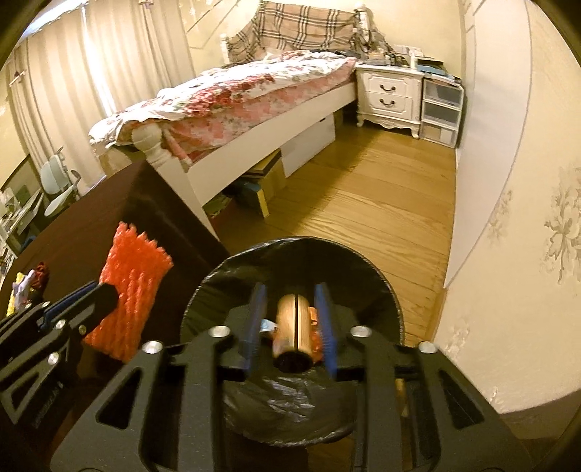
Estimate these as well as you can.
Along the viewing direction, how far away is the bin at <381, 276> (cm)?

around 24.4 cm

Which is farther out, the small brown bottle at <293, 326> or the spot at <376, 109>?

the spot at <376, 109>

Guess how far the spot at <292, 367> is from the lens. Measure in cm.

around 8.7 cm

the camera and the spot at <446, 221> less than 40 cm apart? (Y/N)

N

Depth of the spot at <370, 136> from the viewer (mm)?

around 1506 mm

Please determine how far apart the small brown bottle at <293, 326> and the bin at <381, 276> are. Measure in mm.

around 180 mm

